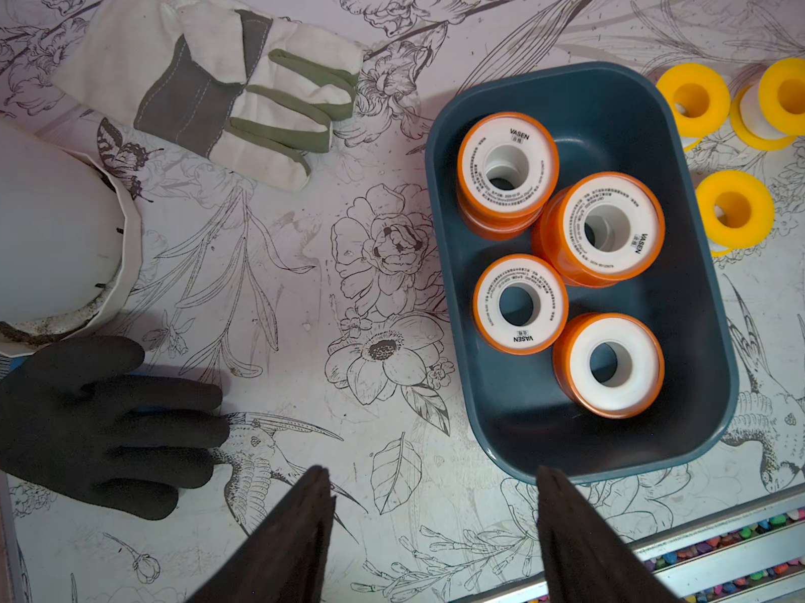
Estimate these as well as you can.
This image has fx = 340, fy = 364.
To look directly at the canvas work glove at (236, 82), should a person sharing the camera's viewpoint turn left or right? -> Left.
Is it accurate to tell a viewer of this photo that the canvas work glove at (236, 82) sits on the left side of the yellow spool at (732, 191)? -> Yes.
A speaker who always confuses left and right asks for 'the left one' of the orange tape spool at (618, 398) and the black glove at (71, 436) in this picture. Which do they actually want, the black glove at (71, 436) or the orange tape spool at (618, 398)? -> The orange tape spool.
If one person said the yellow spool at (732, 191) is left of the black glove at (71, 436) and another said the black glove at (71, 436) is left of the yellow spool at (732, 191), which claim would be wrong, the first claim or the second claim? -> The first claim.
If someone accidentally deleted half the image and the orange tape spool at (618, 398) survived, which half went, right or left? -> Left.
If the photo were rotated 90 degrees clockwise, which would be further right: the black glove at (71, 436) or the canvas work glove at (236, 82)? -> The canvas work glove.
